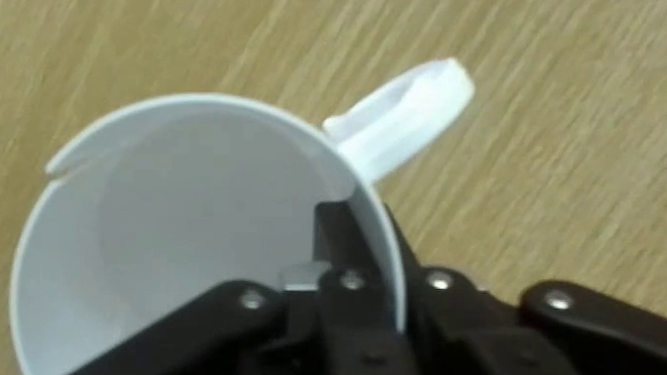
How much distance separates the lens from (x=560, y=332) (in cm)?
12.3

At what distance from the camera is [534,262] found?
210 millimetres

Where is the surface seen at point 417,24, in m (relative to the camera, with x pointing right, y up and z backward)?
(0.023, 0.045, -0.204)

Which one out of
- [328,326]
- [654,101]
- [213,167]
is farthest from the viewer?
[654,101]

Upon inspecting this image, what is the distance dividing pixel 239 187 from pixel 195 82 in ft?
0.120

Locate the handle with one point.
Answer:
(403, 114)

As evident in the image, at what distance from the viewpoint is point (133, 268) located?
195 millimetres

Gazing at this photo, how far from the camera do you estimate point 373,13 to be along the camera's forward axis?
203 mm

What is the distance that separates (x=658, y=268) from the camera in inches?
8.27

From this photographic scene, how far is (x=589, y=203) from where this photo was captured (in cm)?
20.8

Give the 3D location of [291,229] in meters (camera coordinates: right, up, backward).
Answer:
(-0.012, -0.011, -0.197)

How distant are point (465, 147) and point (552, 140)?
23 mm

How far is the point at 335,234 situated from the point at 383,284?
0.024 meters

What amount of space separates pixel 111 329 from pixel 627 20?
16.3 centimetres

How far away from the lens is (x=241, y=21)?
0.667 ft

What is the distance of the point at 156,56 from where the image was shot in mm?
204

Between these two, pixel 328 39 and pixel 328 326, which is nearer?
pixel 328 326

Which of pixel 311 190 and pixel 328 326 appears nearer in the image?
pixel 328 326
